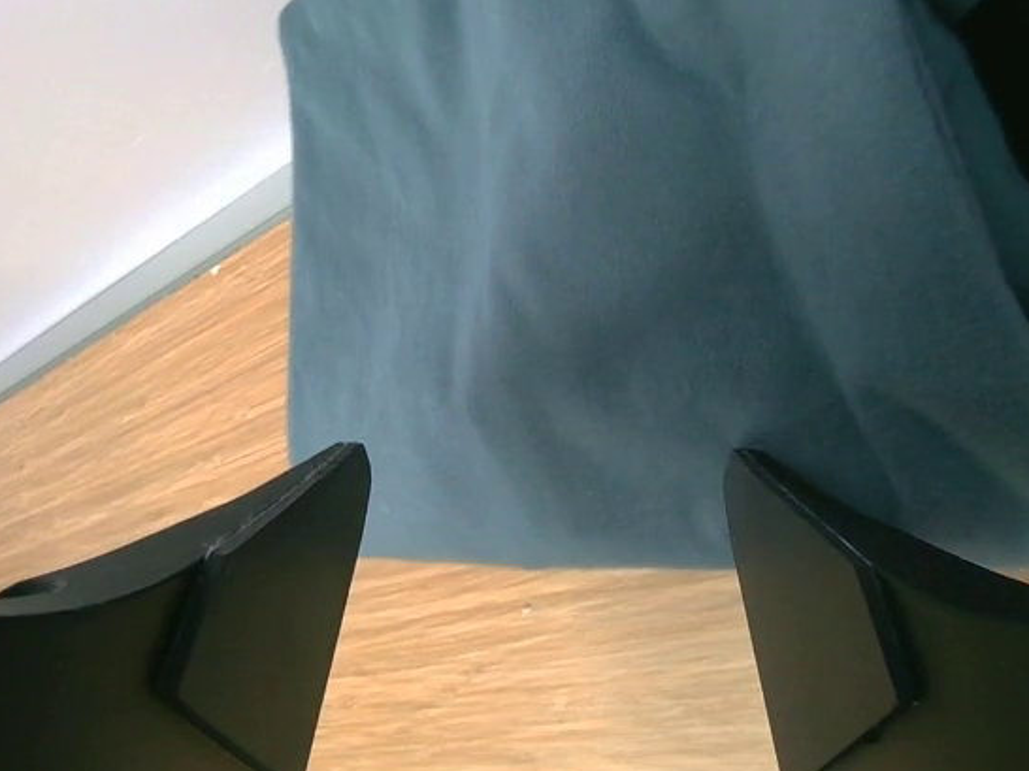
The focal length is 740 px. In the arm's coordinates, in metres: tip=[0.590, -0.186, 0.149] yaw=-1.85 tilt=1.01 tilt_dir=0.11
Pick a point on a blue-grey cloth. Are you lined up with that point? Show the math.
Blue-grey cloth: at (662, 196)
Going straight down, the gripper lands at: (597, 455)
Gap right in the image: about 0.019 m
Gap up in the image: about 0.056 m
Image right, in the arm's axes = (cos(yaw), sin(yaw)) = (cos(-1.85), sin(-1.85)) = (-0.276, -0.961)
Image up, in the arm's axes = (-sin(yaw), cos(yaw)) = (0.961, -0.276)
Move = gap right * image right + gap up * image up = 0.019 * (-0.276, -0.961) + 0.056 * (0.961, -0.276) = (0.049, -0.034) m
Goal = tip + move = (0.590, -0.186) + (0.049, -0.034) = (0.639, -0.220) m
Distance to move = sqrt(0.049^2 + (-0.034)^2) = 0.060 m
Lined up (within 0.02 m)? 0.060 >= 0.02, so no
